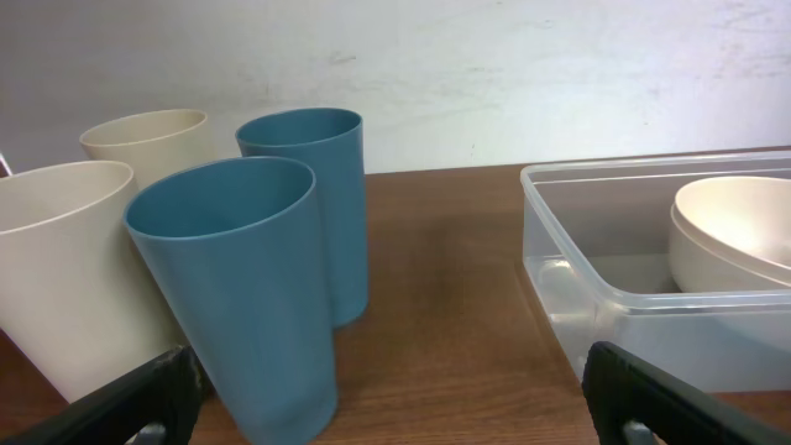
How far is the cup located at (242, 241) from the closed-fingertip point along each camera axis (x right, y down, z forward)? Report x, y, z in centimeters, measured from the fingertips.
(-6.5, -2.6, 7.6)
